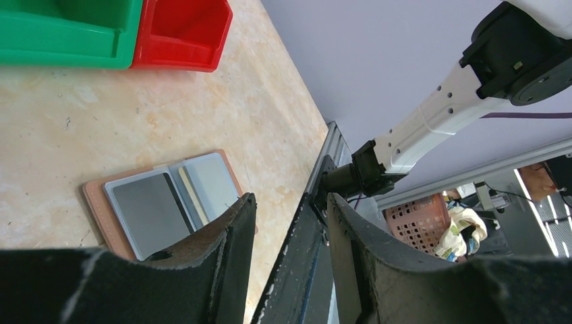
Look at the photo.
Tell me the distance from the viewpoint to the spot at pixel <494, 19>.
Approximately 30.4 cm

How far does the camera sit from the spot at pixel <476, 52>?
Approximately 32.3 cm

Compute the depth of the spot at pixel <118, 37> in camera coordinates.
Approximately 20.8 cm

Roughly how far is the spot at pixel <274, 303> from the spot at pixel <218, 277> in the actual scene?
Approximately 27.9 cm

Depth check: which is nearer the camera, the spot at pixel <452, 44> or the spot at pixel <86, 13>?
The spot at pixel <86, 13>

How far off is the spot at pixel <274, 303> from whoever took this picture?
Approximately 31.9 cm

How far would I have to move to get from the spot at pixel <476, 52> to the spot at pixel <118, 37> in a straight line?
Approximately 35.3 cm

